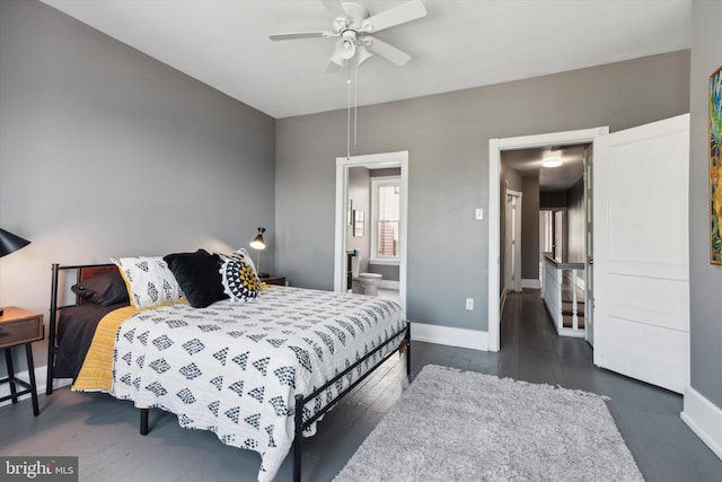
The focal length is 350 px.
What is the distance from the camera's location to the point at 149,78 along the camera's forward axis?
10.6ft

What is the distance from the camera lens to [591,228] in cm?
367

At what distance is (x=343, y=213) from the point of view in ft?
14.9

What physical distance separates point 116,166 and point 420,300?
3297 millimetres

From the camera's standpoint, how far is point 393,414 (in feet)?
7.35

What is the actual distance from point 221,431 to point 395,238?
20.8 feet

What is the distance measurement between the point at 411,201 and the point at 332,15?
2247mm

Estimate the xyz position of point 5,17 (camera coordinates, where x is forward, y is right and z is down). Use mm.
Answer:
(2342, -2415, -1516)

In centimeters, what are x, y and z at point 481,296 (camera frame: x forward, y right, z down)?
(375, 131, 60)

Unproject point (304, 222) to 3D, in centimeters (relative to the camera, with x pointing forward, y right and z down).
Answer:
(477, -79, -25)

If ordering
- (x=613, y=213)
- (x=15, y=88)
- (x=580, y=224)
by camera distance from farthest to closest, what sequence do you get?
(x=580, y=224) > (x=613, y=213) > (x=15, y=88)

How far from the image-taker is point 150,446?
75.2 inches

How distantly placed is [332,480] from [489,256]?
2.74 m

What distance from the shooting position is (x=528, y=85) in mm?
3572

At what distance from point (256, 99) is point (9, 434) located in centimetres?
372

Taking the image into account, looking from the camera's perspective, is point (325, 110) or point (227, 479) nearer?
point (227, 479)

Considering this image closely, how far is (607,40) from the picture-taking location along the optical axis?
2.87m

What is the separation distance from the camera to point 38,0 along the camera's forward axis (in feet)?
8.18

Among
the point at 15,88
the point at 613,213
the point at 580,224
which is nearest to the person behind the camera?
the point at 15,88

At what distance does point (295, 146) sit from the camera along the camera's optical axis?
15.9 feet

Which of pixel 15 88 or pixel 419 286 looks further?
pixel 419 286

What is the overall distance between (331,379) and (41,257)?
7.85 feet

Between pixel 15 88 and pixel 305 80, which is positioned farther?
pixel 305 80
